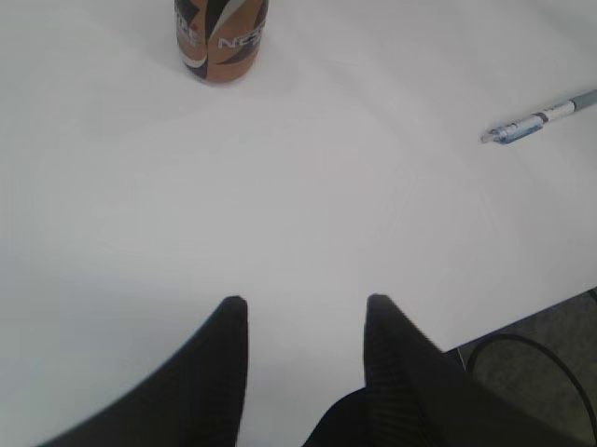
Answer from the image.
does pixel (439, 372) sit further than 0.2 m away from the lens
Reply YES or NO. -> NO
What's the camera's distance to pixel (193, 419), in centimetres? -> Around 6.7 cm.
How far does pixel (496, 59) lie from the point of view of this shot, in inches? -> Approximately 15.9 in.
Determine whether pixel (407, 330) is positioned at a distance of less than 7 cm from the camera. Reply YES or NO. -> NO
